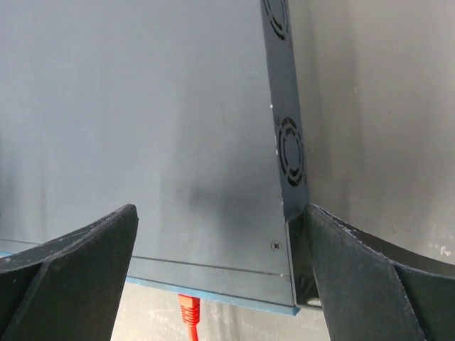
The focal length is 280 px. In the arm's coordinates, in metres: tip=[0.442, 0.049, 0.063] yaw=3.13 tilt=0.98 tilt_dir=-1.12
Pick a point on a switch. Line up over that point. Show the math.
Switch: at (143, 106)
Going straight down, the gripper lands at: (220, 210)
Offset right in the picture ≈ -0.058 m
Offset up in the picture ≈ 0.060 m
Picture right, in the arm's axes = (cos(yaw), sin(yaw)) = (cos(3.13), sin(3.13)) = (-1.000, 0.012)
Picture up, in the arm's axes = (-sin(yaw), cos(yaw)) = (-0.012, -1.000)
Move = offset right × picture right + offset up × picture up = -0.058 × (-1.000, 0.012) + 0.060 × (-0.012, -1.000) = (0.057, -0.061) m
Goal = tip + move = (0.442, 0.049) + (0.057, -0.061) = (0.499, -0.012) m
Distance to move = √(0.057² + (-0.061)²) = 0.083 m
Already lined up (within 0.02 m)? 0.083 ≥ 0.02, so no
